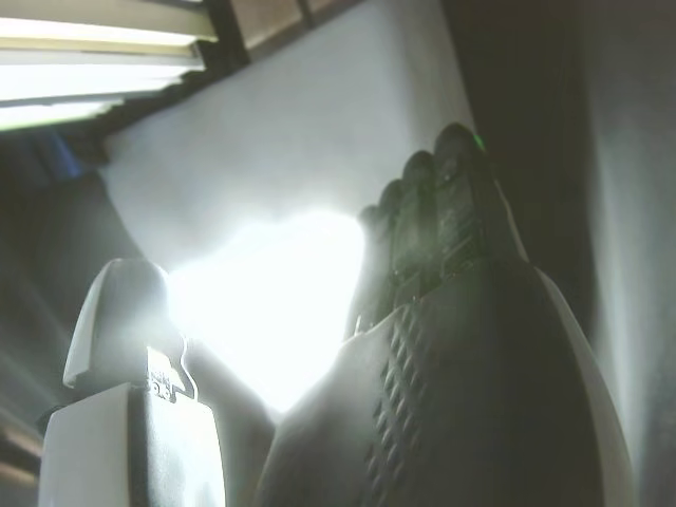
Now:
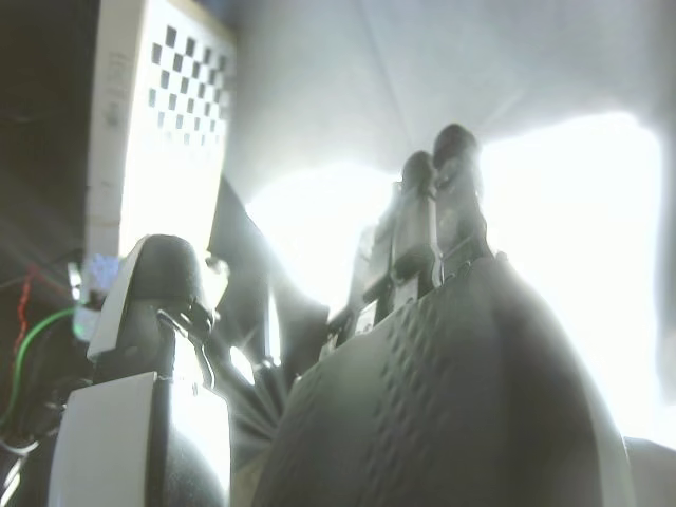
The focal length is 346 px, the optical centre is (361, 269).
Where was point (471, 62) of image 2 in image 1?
[323, 176]
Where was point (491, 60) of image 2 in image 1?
[334, 175]
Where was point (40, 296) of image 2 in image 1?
out of view
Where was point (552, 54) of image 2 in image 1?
[366, 172]
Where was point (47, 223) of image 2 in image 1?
out of view
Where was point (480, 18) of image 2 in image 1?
[323, 152]
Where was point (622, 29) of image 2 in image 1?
[396, 159]
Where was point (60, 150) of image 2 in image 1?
out of view
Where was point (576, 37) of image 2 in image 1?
[375, 163]
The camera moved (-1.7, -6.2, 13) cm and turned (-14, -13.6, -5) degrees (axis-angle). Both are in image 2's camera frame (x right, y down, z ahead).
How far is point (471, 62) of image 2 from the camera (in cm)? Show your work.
Match in image 1: (323, 176)
Lens distortion: small
Corrected for the turn = (323, 176) rotated by (14, 13.6, 5) degrees = (419, 76)
Shift in x = 419 − 471 = -52 px
Pixels from centre = 419 − 361 = 58 px
Depth = (focal length × move right − pixels from centre × move ahead) ÷ shift = (346 × (-1.7) − 58 × 13) ÷ (-52) = (-588.2 − 754) ÷ (-52) = -1342.2 ÷ (-52) = 25.8 cm
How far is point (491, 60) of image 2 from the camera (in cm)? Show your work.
Match in image 1: (334, 175)
Lens distortion: small
Corrected for the turn = (334, 175) rotated by (14, 13.6, 5) degrees = (432, 75)
Shift in x = 432 − 491 = -59 px
Pixels from centre = 432 − 361 = 71 px
Depth = (focal length × move right − pixels from centre × move ahead) ÷ shift = (346 × (-1.7) − 71 × 13) ÷ (-59) = (-588.2 − 923) ÷ (-59) = -1511.2 ÷ (-59) = 25.6 cm
